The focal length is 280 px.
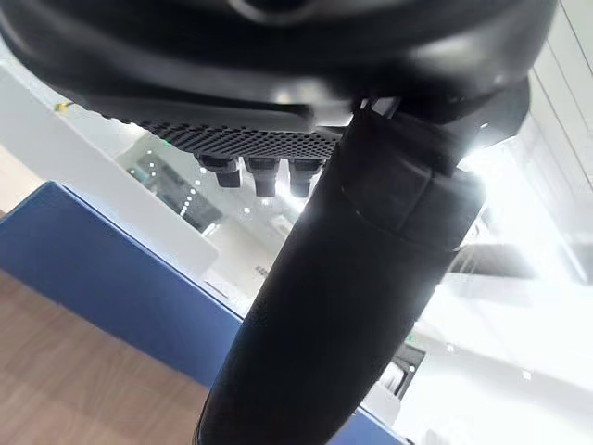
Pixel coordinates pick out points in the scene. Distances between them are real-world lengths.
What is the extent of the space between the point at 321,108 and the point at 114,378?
0.708 feet

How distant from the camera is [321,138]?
78mm

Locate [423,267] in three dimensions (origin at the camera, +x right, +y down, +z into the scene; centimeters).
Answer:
(2.2, 0.6, 5.3)

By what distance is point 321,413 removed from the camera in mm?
60

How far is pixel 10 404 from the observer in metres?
0.16

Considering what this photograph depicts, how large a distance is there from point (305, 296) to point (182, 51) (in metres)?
0.04

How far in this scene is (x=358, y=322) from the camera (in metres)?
0.06

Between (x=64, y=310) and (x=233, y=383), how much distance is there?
0.550 feet

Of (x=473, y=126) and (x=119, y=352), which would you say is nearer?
(x=473, y=126)

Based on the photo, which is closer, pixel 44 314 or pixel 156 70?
pixel 156 70

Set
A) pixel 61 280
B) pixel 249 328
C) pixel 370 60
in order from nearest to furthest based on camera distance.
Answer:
pixel 370 60, pixel 249 328, pixel 61 280

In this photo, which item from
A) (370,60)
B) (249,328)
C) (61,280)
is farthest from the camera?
(61,280)

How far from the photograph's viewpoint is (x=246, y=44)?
0.04m

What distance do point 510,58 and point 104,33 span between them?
0.06 metres

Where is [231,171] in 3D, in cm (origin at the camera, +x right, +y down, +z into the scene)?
(-3.5, -3.1, 12.7)

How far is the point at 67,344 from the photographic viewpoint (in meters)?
0.17

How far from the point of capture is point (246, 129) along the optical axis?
6.2 cm

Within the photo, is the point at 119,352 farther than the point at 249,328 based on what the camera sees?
Yes

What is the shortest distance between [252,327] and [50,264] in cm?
17.1

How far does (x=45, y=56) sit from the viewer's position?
4.1 cm

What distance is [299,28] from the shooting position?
3.6 centimetres

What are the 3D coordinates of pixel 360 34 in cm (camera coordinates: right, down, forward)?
(0.7, -2.7, 3.6)

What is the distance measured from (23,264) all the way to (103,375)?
0.272 feet
